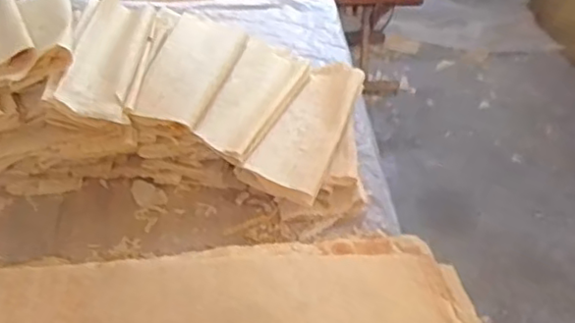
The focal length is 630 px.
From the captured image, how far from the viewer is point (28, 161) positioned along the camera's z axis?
2.835 feet

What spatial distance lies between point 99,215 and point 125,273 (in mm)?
129

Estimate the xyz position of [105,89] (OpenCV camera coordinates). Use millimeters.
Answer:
(-253, -99, 850)

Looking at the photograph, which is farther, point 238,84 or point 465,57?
point 465,57

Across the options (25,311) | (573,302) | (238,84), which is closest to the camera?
(25,311)

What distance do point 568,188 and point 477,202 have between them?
11.29 inches

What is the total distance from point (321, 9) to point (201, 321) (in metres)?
0.766

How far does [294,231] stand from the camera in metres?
0.873

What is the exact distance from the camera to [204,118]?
0.890m

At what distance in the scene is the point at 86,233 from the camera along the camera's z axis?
84.5cm

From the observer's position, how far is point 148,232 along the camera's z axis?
33.73 inches

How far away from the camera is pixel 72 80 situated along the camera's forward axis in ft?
2.757

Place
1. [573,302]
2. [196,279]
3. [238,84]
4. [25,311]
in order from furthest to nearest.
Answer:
1. [573,302]
2. [238,84]
3. [196,279]
4. [25,311]

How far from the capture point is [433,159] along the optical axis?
1724 mm

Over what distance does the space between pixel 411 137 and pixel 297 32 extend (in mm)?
665

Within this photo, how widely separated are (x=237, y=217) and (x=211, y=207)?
4.2 cm

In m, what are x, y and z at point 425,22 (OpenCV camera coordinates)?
(0.435, -0.453, 2.251)

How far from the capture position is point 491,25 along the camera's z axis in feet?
7.406

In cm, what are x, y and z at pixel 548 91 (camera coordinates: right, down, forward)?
(73.8, -19.2, 201.3)

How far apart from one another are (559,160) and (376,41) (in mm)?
632

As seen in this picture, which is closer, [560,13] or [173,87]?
[173,87]

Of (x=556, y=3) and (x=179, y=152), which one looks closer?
(x=179, y=152)

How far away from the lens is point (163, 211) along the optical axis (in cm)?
88.6
